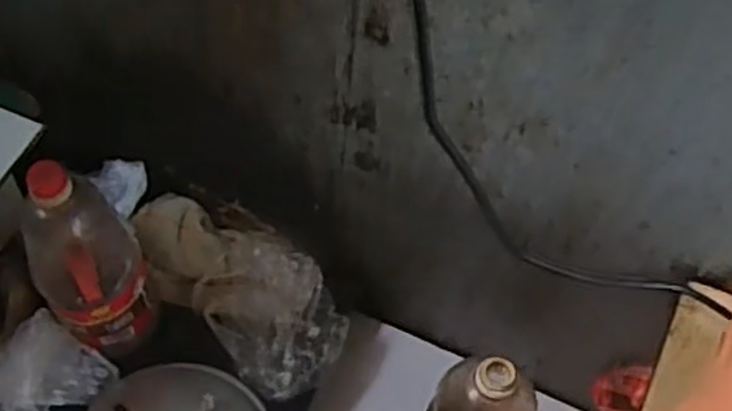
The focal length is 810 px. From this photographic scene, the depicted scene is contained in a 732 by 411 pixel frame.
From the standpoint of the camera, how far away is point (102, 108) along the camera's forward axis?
91.3cm

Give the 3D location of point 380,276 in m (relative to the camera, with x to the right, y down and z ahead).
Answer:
(0.014, 0.081, 0.918)

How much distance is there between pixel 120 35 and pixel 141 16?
0.047 m

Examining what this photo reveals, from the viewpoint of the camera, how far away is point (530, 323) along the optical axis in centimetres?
92.7

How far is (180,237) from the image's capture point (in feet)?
3.116

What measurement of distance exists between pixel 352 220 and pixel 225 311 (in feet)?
0.608

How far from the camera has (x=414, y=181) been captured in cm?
78.8

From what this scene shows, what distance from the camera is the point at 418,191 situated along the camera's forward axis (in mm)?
795

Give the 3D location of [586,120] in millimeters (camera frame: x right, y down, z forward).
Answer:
(163, -62, 660)

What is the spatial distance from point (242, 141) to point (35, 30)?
25.4cm

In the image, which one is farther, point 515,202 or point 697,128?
point 515,202

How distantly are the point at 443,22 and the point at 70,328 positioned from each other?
1.737 feet

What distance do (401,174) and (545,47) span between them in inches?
8.34

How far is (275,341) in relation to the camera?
927mm

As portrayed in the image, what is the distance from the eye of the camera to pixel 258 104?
2.664 feet

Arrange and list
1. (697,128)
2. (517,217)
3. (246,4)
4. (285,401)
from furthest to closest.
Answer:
(285,401)
(517,217)
(246,4)
(697,128)

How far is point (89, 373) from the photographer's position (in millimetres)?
851

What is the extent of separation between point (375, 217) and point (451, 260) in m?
0.088

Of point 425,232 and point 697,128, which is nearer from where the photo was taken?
point 697,128

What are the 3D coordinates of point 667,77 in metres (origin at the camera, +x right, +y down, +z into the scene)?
(0.201, -0.085, 0.605)

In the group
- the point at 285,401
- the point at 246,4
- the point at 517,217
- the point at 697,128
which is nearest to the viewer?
the point at 697,128

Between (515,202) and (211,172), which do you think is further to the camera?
(211,172)

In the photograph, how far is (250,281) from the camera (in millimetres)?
928
